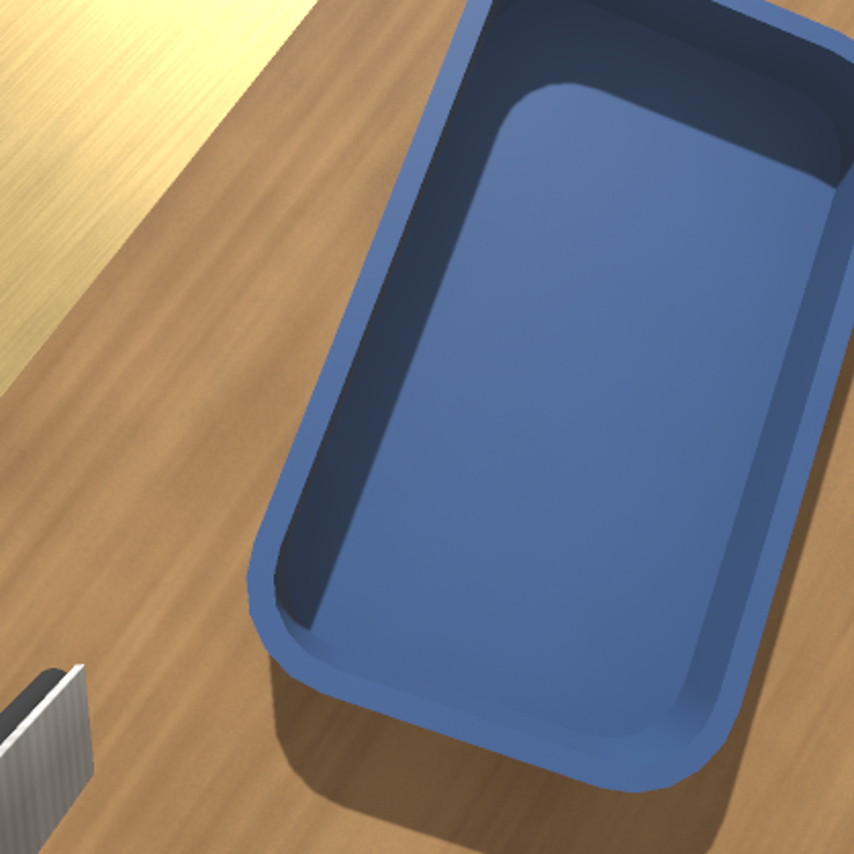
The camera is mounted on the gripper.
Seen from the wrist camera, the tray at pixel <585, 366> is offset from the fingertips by 2.5 centimeters to the right.
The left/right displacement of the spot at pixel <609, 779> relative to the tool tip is 2.6 centimeters to the right.
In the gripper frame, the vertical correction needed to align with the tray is 3.2 centimeters up.
